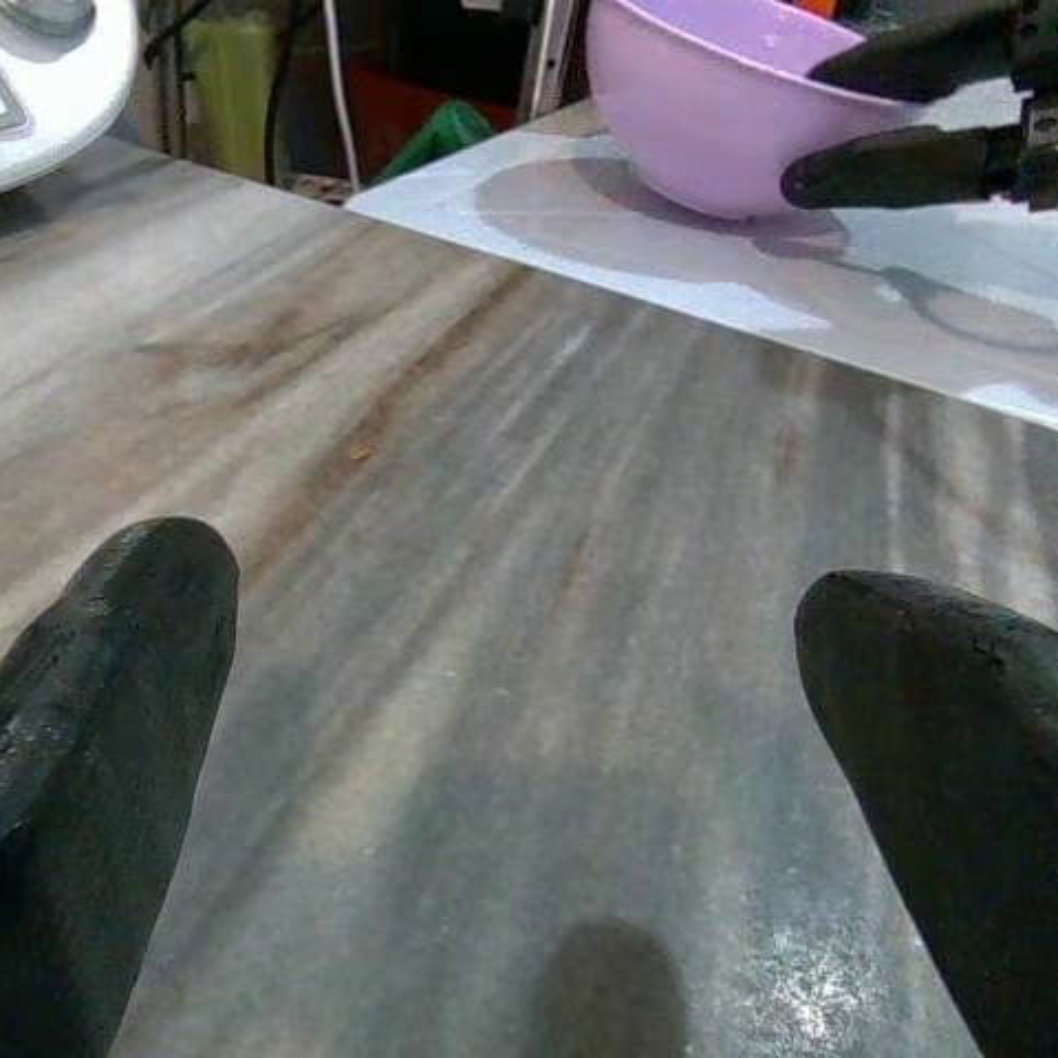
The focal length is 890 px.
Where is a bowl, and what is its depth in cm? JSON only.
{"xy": [719, 111], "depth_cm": 30.8}
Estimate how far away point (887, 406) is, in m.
0.255
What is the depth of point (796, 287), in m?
0.327
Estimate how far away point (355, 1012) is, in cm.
11.4
